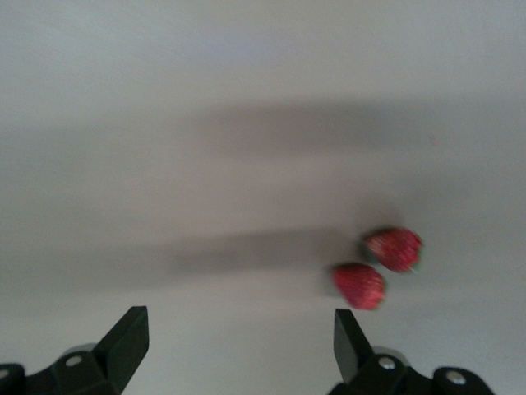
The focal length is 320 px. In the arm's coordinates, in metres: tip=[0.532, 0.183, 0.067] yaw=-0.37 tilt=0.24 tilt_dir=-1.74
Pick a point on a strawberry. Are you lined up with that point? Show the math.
Strawberry: pixel (358, 281)
Where the gripper would land: (244, 247)
Gap right in the picture ≈ 0.080 m
Gap up in the picture ≈ -0.021 m
Picture right, in the arm's axes = (cos(yaw), sin(yaw)) = (cos(-0.37), sin(-0.37)) = (0.932, -0.362)
Picture up, in the arm's axes = (-sin(yaw), cos(yaw)) = (0.362, 0.932)
Move = gap right × picture right + gap up × picture up = 0.080 × (0.932, -0.362) + (-0.021) × (0.362, 0.932) = (0.067, -0.049) m
Goal = tip + move = (0.532, 0.183) + (0.067, -0.049) = (0.599, 0.134) m
Distance to move = √(0.067² + (-0.049)²) = 0.083 m
Lined up (within 0.02 m)? 0.083 ≥ 0.02, so no
